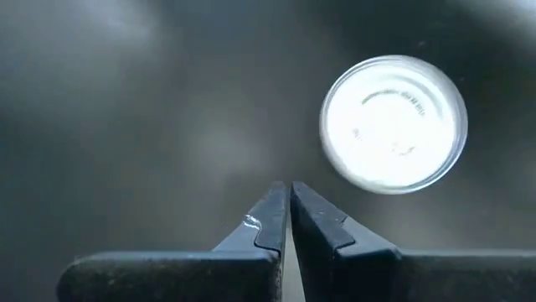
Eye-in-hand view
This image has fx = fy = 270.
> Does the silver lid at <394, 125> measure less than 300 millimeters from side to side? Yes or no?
yes
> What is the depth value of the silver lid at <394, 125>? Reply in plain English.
The silver lid at <394, 125> appears at a camera distance of 201 millimeters.
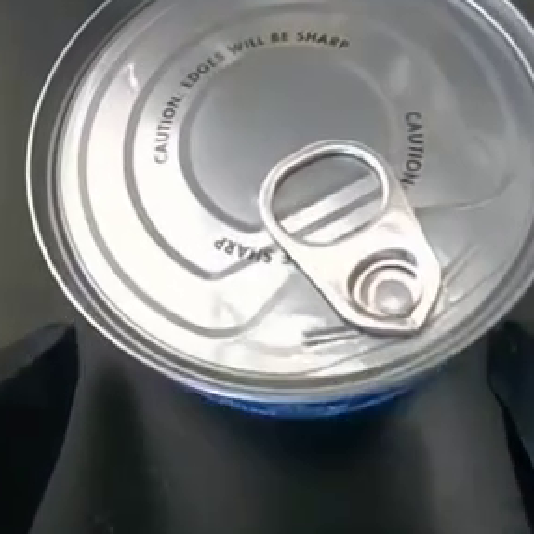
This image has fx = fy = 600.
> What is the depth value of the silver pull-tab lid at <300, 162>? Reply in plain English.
The silver pull-tab lid at <300, 162> appears at a camera distance of 103 millimeters.
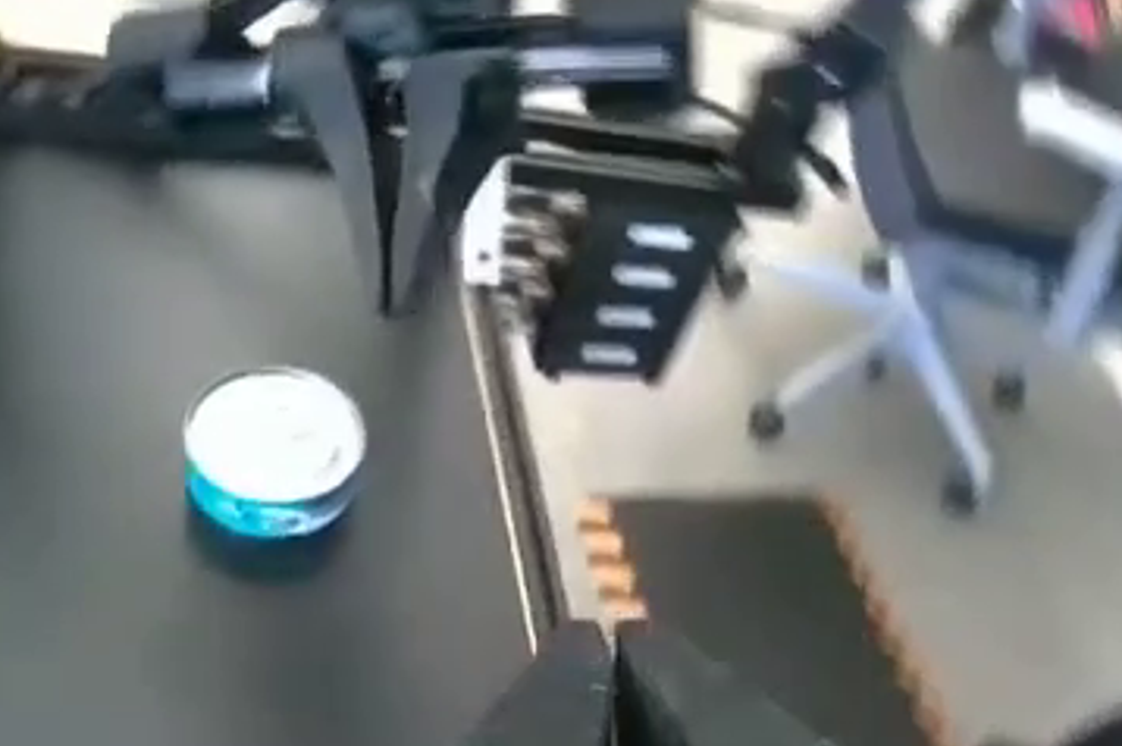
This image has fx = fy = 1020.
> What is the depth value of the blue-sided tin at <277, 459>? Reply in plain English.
The blue-sided tin at <277, 459> appears at a camera distance of 482 millimeters.
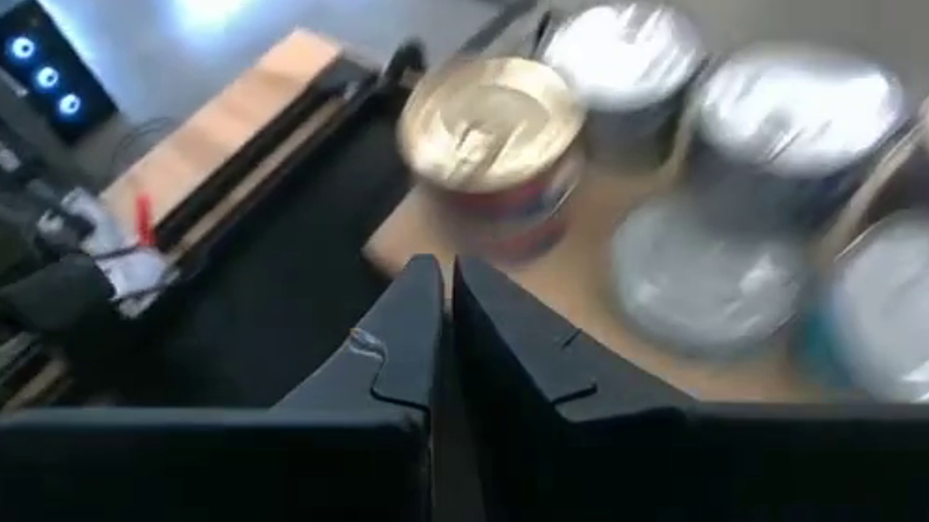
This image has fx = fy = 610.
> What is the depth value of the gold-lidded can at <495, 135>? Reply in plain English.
The gold-lidded can at <495, 135> appears at a camera distance of 300 millimeters.
